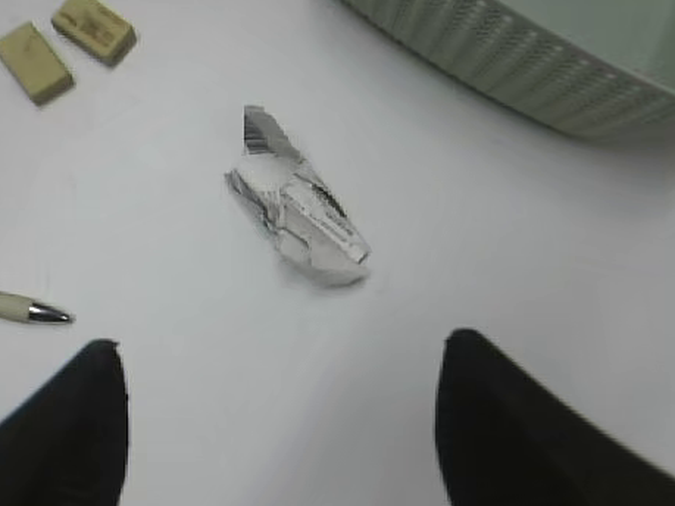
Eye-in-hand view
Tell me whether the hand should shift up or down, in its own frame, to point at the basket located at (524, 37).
To aim directly at the basket located at (524, 37), the end effector must shift, in its own frame, up.
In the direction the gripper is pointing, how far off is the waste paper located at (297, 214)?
Around 8.3 in to go.
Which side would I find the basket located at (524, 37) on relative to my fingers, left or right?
Pretty sure it's right.
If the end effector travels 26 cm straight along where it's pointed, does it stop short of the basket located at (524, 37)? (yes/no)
No.
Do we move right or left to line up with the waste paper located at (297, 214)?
Pretty sure it's right.
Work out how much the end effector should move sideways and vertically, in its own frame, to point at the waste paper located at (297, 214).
It's 0.4 in right and 2.2 in down in the gripper's frame.
